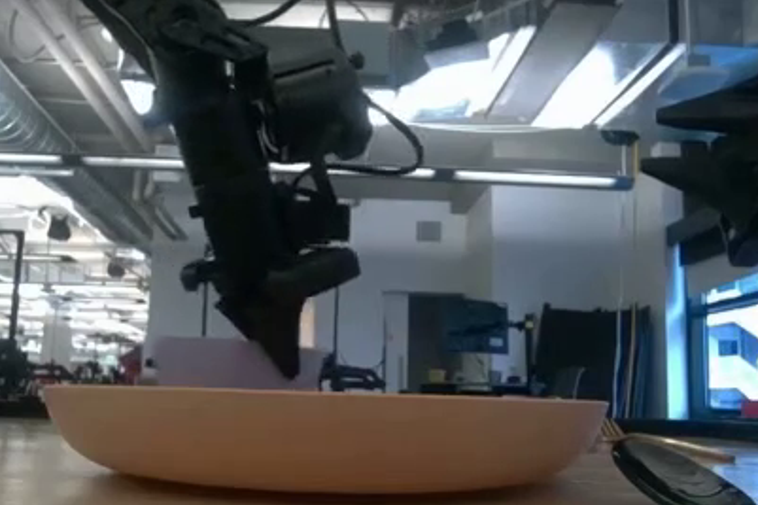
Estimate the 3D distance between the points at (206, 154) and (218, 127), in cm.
1.9
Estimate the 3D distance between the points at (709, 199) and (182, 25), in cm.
36.9
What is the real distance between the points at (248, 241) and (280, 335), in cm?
7.7
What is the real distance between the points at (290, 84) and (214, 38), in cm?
5.6
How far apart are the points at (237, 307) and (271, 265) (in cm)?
7.9
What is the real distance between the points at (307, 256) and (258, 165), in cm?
8.6
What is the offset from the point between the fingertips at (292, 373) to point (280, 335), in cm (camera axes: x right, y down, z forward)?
-0.7, -3.0, -2.6
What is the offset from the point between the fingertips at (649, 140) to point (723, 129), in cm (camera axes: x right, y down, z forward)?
2.6, 0.4, -3.6
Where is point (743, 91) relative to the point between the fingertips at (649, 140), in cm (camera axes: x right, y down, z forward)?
4.1, -2.0, -3.3
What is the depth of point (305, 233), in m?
0.450
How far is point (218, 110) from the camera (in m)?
0.405
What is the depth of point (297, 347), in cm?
47.7
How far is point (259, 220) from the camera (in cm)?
42.8
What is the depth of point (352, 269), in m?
0.397
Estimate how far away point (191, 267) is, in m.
0.501
